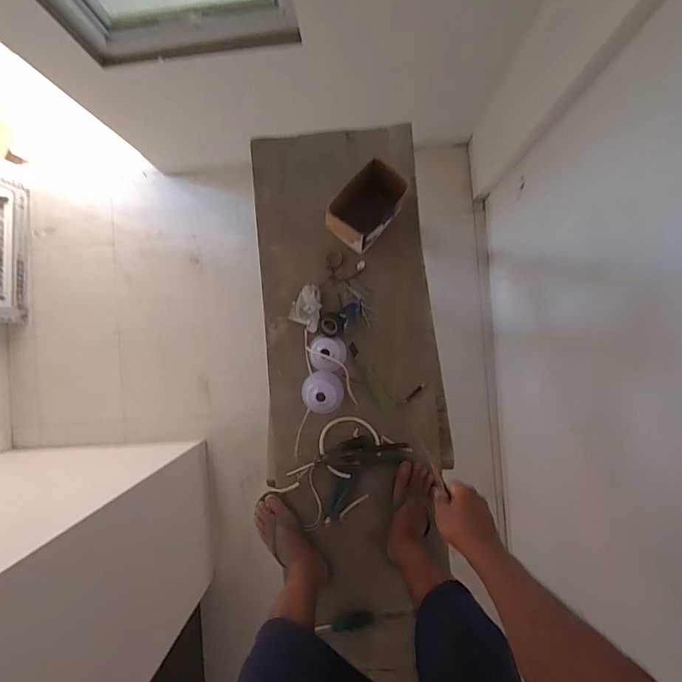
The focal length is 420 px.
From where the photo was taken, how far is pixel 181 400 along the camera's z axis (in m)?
2.401

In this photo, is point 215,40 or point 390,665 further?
point 215,40

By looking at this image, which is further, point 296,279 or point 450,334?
point 450,334

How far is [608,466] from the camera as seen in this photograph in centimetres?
118.2

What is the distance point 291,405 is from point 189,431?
5.298ft

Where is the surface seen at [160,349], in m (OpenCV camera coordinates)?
(-1.034, 0.044, 2.371)

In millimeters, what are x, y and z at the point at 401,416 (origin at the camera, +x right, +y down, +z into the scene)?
(144, 177, 1002)

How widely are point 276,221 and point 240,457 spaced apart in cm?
171.2

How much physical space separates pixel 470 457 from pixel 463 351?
0.562 m

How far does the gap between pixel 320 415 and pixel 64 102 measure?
92.18 inches

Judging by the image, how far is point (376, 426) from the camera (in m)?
1.011

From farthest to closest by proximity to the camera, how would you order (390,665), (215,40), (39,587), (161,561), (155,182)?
(155,182)
(161,561)
(215,40)
(39,587)
(390,665)

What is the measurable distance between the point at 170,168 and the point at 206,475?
5.441 ft

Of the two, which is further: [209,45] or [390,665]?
[209,45]

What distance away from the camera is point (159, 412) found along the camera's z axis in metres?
2.416

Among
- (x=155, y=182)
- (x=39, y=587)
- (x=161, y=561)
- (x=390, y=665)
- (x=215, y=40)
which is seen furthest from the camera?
(x=155, y=182)

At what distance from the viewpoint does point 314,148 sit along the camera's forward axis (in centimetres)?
97.6

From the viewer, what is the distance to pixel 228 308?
7.695 feet

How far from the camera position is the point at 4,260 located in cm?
212.1

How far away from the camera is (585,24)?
107.4 centimetres

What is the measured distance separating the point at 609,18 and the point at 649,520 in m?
1.223

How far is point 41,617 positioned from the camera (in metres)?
1.146

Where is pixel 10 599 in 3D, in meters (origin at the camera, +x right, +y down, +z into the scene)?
(-0.835, 0.652, 1.060)
